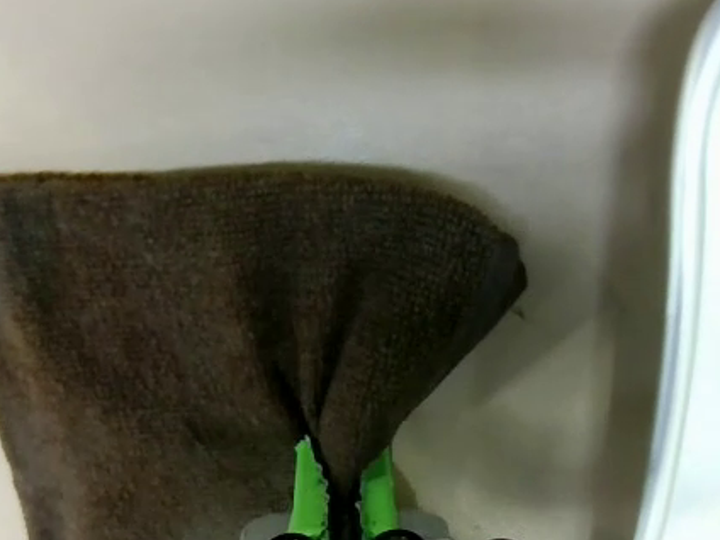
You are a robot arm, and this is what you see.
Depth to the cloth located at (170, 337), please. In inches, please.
5.9 in

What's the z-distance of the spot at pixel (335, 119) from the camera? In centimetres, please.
13.5 cm

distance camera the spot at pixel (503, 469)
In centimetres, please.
15.3 cm

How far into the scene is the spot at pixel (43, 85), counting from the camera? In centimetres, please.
14.2 cm

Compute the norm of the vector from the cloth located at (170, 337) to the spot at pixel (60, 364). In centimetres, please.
3.7 cm

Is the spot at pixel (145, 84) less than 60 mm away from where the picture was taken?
nope

